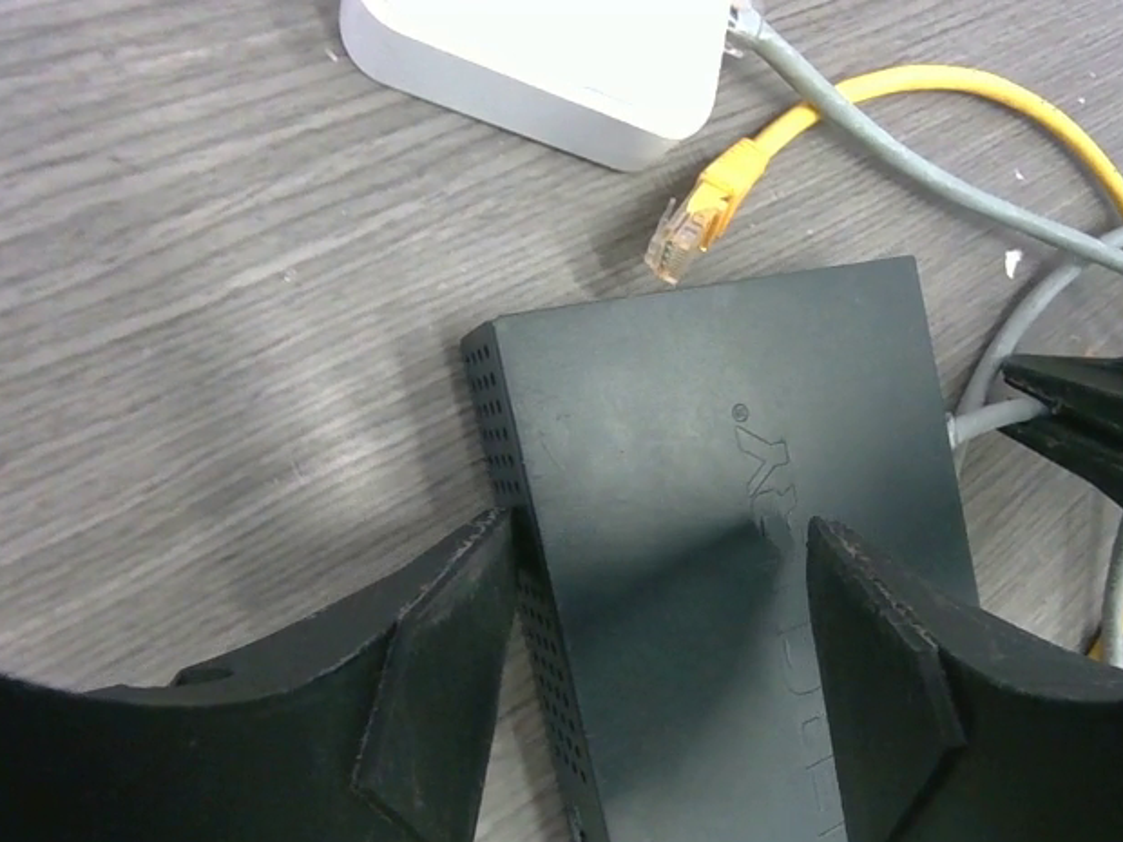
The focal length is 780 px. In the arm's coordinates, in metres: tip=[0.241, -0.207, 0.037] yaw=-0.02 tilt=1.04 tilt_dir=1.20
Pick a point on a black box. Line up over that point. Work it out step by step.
Black box: at (723, 417)
Going straight down, the gripper lands at: (662, 533)
Error right in the image: about 0.011 m
Error up in the image: about 0.022 m
Image right, in the arm's axes = (cos(yaw), sin(yaw)) = (cos(-0.02), sin(-0.02)) = (1.000, -0.020)
Image up, in the arm's axes = (-sin(yaw), cos(yaw)) = (0.020, 1.000)
Move = error right * image right + error up * image up = 0.011 * (1.000, -0.020) + 0.022 * (0.020, 1.000) = (0.011, 0.022) m
New position = tip + move = (0.241, -0.207) + (0.011, 0.022) = (0.252, -0.185) m
Length of the move = sqrt(0.011^2 + 0.022^2) = 0.025 m
Lined up before the move (within 0.02 m)? 0.025 >= 0.02, so no
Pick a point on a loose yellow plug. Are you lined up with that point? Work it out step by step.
Loose yellow plug: at (696, 207)
Going straight down, the gripper lands at: (662, 533)
Error right in the image: about 0.011 m
Error up in the image: about 0.067 m
Image right, in the arm's axes = (cos(yaw), sin(yaw)) = (cos(-0.02), sin(-0.02)) = (1.000, -0.020)
Image up, in the arm's axes = (-sin(yaw), cos(yaw)) = (0.020, 1.000)
Move = error right * image right + error up * image up = 0.011 * (1.000, -0.020) + 0.067 * (0.020, 1.000) = (0.012, 0.067) m
New position = tip + move = (0.241, -0.207) + (0.012, 0.067) = (0.253, -0.140) m
Length of the move = sqrt(0.012^2 + 0.067^2) = 0.068 m
Lined up (within 0.02 m)? 0.068 >= 0.02, so no
